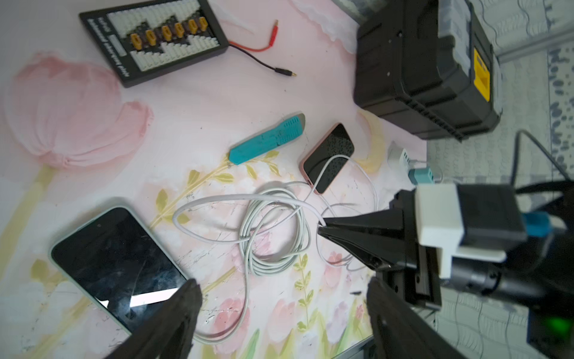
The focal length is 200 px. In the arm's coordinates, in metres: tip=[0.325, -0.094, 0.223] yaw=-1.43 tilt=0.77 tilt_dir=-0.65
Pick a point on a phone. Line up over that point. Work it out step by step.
Phone: pixel (110, 257)
Where the gripper would land: (193, 222)
Error right in the picture ≈ -0.083 m
Error up in the picture ≈ -0.026 m
Picture right, in the arm's axes = (cos(yaw), sin(yaw)) = (cos(-1.43), sin(-1.43)) = (0.140, -0.990)
Picture up, in the arm's axes = (-sin(yaw), cos(yaw)) = (0.990, 0.140)
Move = error right × picture right + error up × picture up = -0.083 × (0.140, -0.990) + (-0.026) × (0.990, 0.140) = (-0.037, 0.079) m
New position = tip + move = (0.325, -0.094) + (-0.037, 0.079) = (0.288, -0.015) m
Length of the move = √((-0.037)² + 0.079²) = 0.087 m
Already lined up (within 0.02 m)? 0.087 ≥ 0.02, so no
